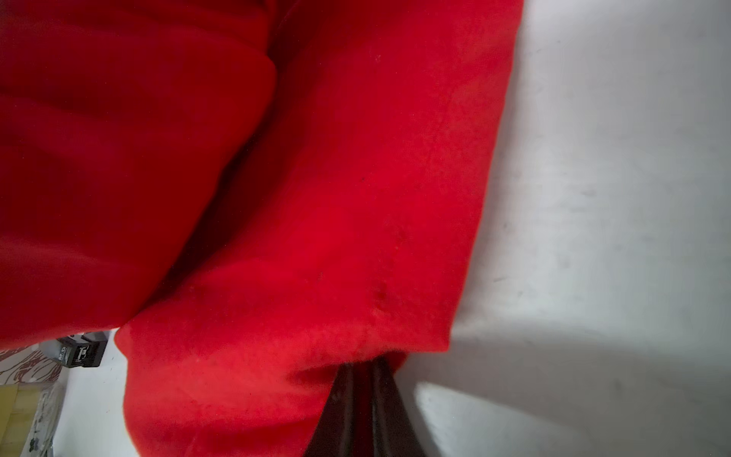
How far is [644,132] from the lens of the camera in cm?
6.9

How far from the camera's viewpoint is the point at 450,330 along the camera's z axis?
0.284ft

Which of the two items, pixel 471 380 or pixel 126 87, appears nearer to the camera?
pixel 471 380

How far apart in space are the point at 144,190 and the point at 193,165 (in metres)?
0.023

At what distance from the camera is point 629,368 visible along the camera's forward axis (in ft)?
0.200

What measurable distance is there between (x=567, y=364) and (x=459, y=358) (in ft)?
0.093

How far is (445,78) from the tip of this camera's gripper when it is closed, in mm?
109

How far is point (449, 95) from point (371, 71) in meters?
0.042

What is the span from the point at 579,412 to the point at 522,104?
8.7 cm

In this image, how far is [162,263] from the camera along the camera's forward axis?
0.133m

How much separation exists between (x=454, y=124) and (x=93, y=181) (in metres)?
0.147

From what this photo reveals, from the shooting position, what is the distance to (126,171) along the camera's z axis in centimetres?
11.3

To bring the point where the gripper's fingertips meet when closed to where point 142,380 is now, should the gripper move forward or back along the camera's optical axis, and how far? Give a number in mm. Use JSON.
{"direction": "forward", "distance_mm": 38}

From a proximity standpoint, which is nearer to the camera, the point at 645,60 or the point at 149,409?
the point at 645,60

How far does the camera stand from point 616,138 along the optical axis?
72 mm

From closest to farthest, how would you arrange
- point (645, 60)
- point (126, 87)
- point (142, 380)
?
point (645, 60) < point (126, 87) < point (142, 380)

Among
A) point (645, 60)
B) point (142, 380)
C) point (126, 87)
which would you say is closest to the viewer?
point (645, 60)

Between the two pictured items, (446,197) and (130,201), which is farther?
(130,201)

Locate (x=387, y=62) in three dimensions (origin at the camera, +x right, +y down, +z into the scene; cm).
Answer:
(1.0, -6.9, 11.6)

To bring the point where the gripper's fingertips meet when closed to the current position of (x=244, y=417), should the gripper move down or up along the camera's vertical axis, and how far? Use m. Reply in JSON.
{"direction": "down", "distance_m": 0.030}

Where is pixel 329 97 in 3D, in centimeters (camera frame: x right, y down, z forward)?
(-1.8, -6.1, 13.2)

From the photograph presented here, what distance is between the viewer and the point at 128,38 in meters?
0.108

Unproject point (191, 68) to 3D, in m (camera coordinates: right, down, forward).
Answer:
(-0.082, -0.070, 0.122)

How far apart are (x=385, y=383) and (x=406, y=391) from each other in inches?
0.66

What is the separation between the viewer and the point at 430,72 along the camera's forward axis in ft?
0.337

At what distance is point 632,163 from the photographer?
69 mm

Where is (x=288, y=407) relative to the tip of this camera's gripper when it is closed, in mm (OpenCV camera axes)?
(-31, 20, 12)
